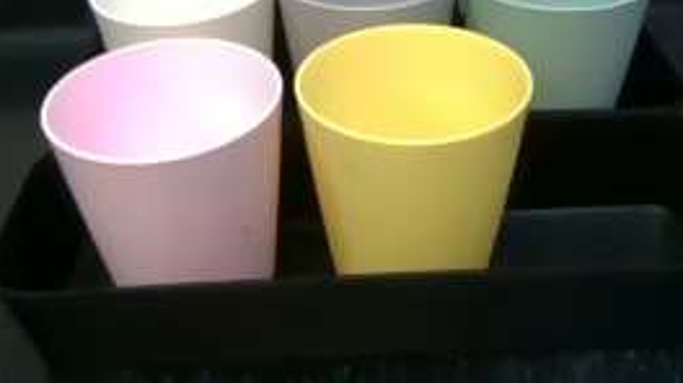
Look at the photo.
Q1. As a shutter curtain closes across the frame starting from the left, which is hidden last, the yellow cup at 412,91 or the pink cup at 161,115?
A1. The yellow cup.

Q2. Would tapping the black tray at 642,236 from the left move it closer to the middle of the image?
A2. No.

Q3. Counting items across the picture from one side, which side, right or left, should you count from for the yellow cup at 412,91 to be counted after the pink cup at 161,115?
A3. Left.

